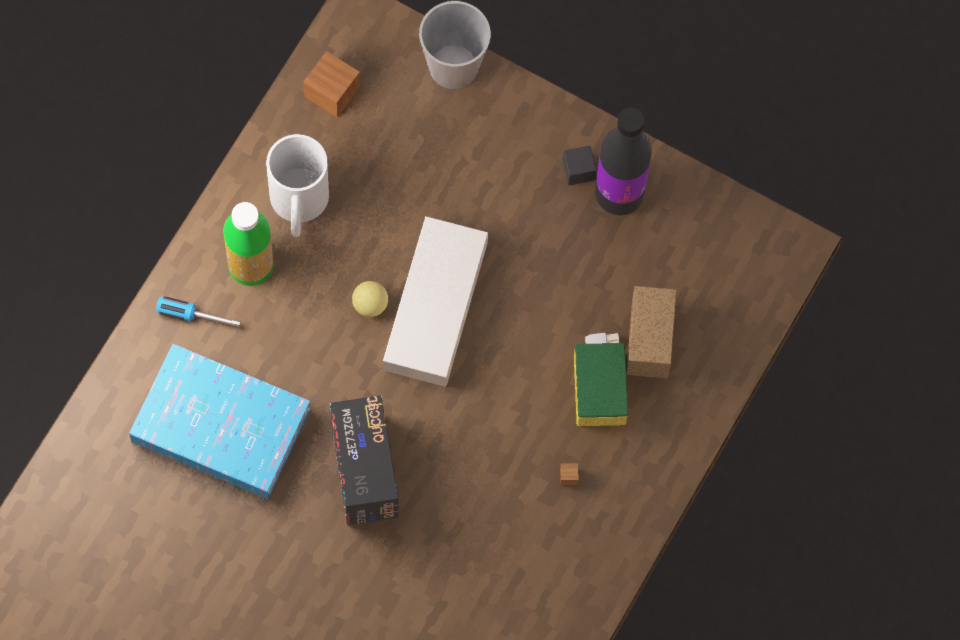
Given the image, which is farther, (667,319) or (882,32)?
(882,32)

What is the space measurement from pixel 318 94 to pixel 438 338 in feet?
1.131

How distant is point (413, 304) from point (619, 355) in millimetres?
252

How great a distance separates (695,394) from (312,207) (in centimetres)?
51.0

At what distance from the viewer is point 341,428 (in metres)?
4.145

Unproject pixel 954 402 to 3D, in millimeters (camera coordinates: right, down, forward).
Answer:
(685, 119, 5153)

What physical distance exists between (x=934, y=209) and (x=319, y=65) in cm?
127.3

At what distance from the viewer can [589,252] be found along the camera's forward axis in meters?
4.306

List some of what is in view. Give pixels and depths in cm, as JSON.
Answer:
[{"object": "mug", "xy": [298, 179], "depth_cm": 432.5}, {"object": "box", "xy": [651, 332], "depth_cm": 421.5}]

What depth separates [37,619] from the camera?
4.142 metres

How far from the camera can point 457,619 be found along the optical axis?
415.2 centimetres

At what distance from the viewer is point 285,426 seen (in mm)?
4192

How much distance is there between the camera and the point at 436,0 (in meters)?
5.346

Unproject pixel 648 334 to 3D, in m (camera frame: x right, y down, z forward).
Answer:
(0.199, 0.017, 4.214)

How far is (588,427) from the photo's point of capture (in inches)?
166.64

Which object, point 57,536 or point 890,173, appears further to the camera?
point 890,173

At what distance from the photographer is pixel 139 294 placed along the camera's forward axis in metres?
4.277
